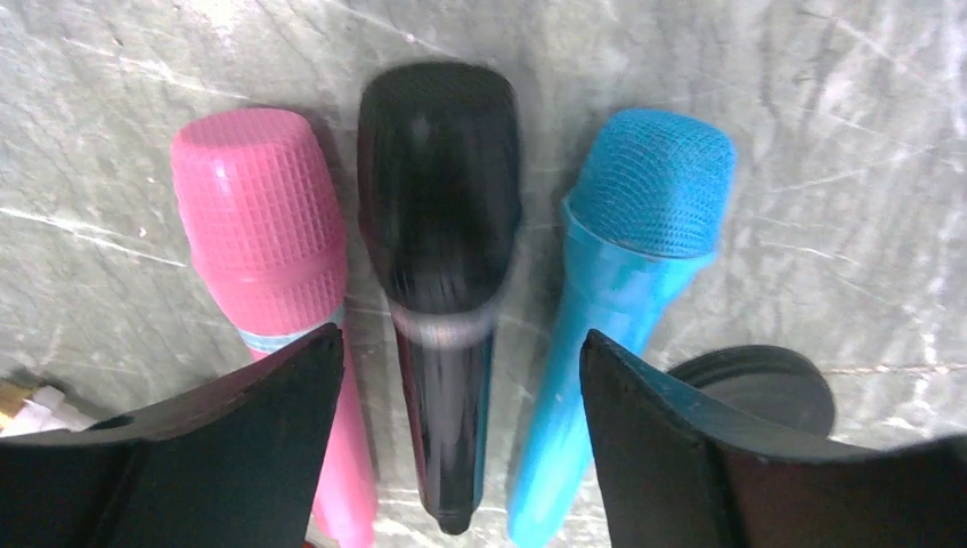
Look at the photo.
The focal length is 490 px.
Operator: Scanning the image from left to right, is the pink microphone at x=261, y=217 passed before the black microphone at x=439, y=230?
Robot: yes
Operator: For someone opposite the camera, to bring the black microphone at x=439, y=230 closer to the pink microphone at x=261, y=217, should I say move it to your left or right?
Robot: right
